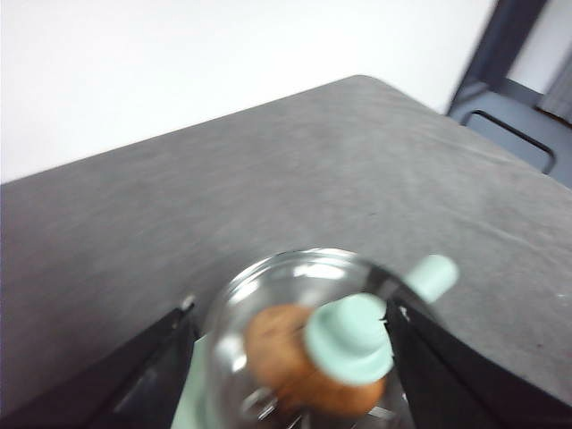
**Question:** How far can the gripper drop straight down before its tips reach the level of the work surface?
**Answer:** 25.6 cm

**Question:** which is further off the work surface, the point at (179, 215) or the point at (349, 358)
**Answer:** the point at (349, 358)

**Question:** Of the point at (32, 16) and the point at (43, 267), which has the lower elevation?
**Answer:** the point at (43, 267)

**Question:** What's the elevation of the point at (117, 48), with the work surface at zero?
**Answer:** 13.1 cm

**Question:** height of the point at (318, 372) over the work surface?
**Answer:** 14.6 cm

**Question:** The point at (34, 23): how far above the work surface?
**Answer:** 16.9 cm

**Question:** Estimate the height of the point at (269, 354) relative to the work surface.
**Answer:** 13.4 cm

